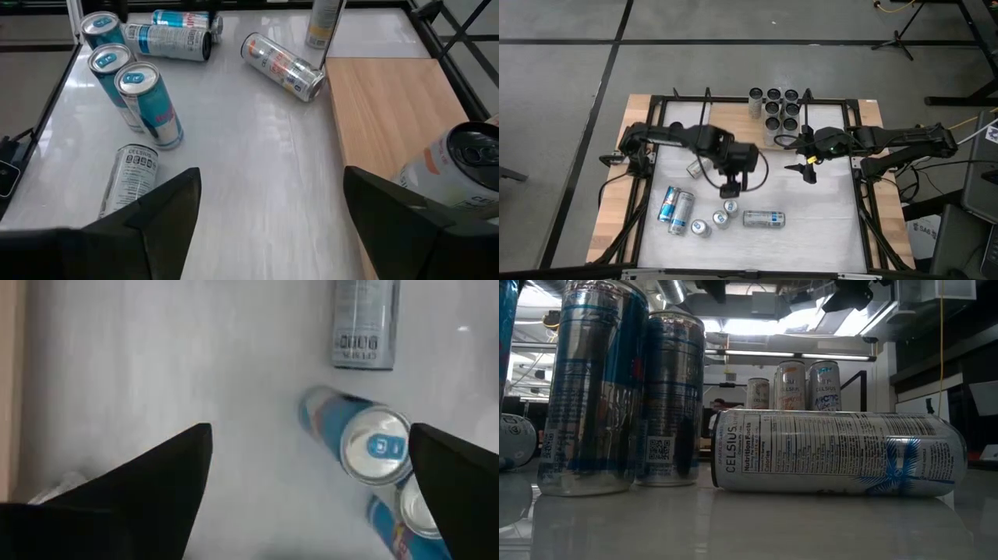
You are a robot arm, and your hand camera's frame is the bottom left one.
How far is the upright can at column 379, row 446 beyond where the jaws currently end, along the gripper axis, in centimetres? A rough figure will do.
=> 8 cm
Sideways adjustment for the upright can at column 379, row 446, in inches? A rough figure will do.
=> right: 2 in
